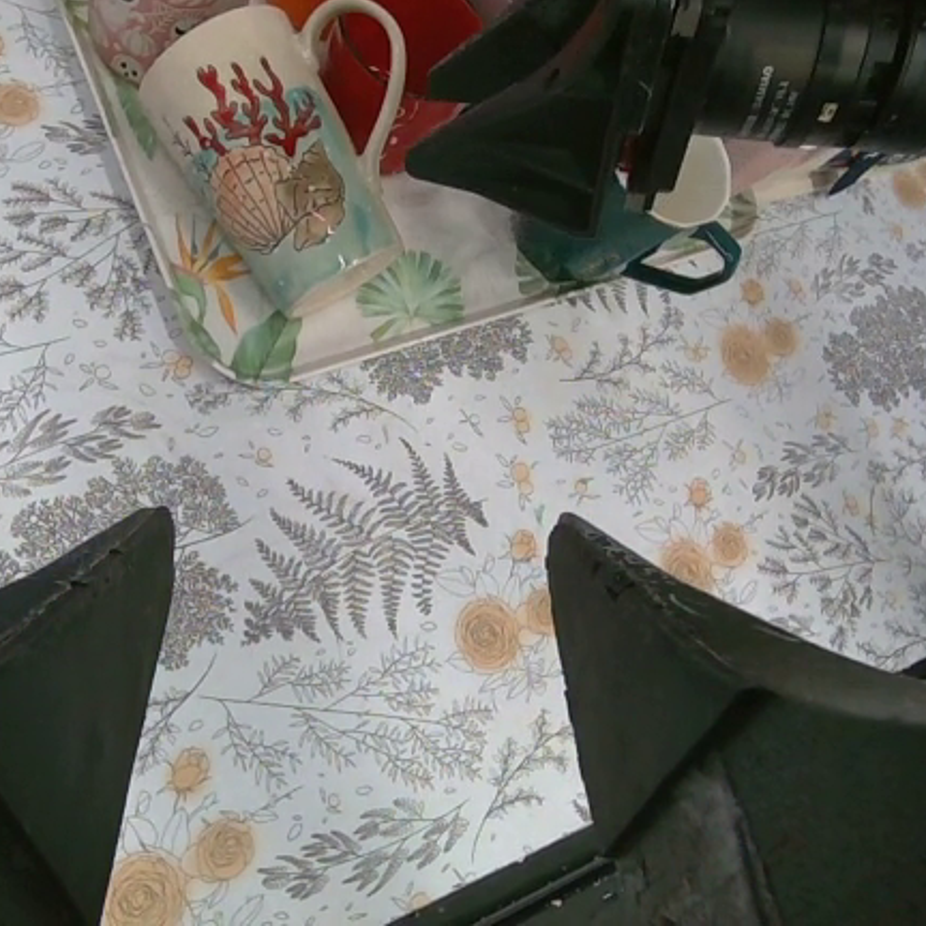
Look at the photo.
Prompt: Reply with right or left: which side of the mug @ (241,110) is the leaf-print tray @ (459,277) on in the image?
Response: Right.

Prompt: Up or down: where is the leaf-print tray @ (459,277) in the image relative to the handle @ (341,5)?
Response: Down.

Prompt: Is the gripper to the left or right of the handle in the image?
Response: Right.

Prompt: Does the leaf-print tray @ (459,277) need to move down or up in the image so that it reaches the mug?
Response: Up.

